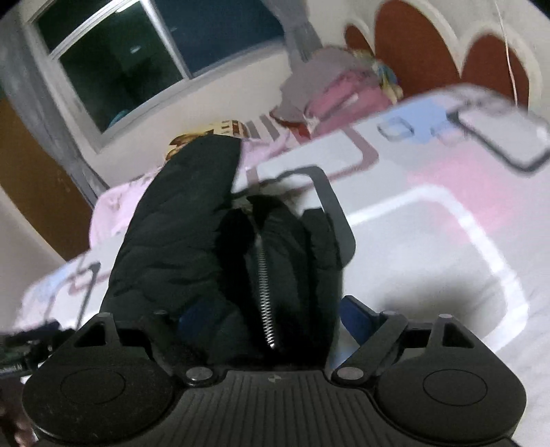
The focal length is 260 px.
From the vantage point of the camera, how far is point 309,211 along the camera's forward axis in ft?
1.158

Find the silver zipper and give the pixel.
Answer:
(265,292)

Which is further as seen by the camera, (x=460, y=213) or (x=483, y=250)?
(x=460, y=213)

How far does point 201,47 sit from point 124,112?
0.734 meters

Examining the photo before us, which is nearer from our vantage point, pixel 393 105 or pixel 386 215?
pixel 386 215

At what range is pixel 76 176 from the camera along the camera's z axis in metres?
1.468

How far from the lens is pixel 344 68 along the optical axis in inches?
41.07

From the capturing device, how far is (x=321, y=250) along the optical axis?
0.952 feet

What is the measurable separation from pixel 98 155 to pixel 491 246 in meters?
2.223

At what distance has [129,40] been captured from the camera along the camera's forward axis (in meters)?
1.151

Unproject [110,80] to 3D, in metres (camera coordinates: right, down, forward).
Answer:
(-1.194, -1.141, 1.297)

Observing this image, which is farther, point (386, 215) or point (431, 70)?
point (431, 70)

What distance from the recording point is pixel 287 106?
141.1 cm

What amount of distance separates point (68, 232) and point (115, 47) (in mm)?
1653

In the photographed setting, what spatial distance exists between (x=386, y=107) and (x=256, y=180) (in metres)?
0.953

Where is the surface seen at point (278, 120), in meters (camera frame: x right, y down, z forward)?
(0.018, -0.710, 1.432)

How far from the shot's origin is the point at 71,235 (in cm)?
182.5

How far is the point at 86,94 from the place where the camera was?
1.284m
